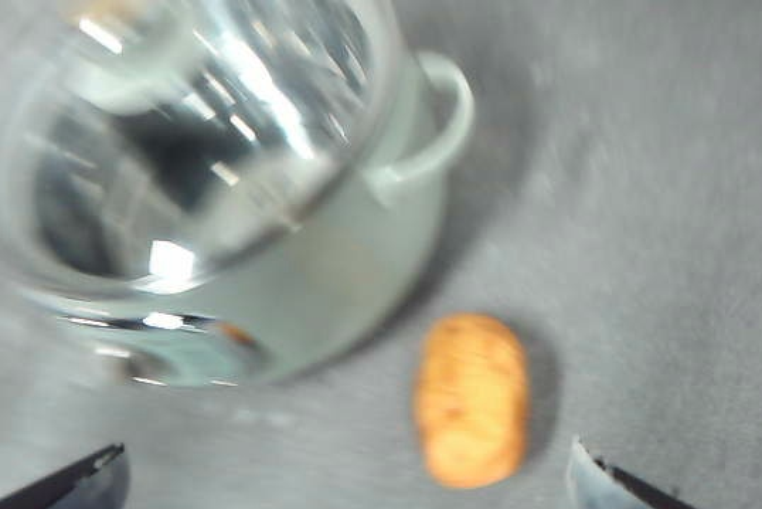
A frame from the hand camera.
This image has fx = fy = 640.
**I want to know how far the orange-brown potato located at x=472, y=396 is from the camera. Use millimeters. Write numbers in words.**
Three hundred six millimetres.

**Find the depth of the lid located at x=145, y=177. Use millimeters. Write numbers in words.**
Four hundred thirteen millimetres.

**With the gripper opened to 90 millimetres, will the orange-brown potato located at x=472, y=396 fit between the fingers? Yes or no?**
Yes.

**Measure the orange-brown potato located at x=472, y=396 for me, longest side. Use millimeters. Write numbers in words.**
Eighty-eight millimetres.

